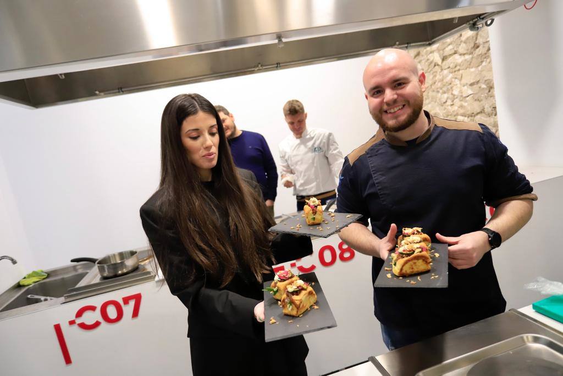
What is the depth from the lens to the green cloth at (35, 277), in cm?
275.4
